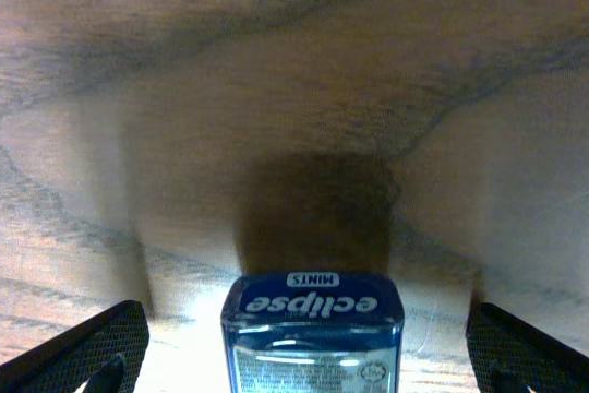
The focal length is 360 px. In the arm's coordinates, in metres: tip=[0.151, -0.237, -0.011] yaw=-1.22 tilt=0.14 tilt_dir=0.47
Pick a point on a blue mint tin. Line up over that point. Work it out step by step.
Blue mint tin: pixel (313, 322)
Spot straight below the gripper: (300, 321)
Gap right in the picture: about 0.003 m
Gap up in the picture: about 0.015 m
Picture right, in the arm's axes = (cos(yaw), sin(yaw)) = (cos(-1.22), sin(-1.22)) = (0.344, -0.939)
Picture up, in the arm's axes = (-sin(yaw), cos(yaw)) = (0.939, 0.344)
Move = gap right * picture right + gap up * picture up = 0.003 * (0.344, -0.939) + 0.015 * (0.939, 0.344) = (0.015, 0.002) m
Target = tip + move = (0.151, -0.237) + (0.015, 0.002) = (0.166, -0.235) m
Length of the move = sqrt(0.015^2 + 0.002^2) = 0.015 m
Lined up before the move (within 0.02 m)? 0.015 < 0.02, so yes
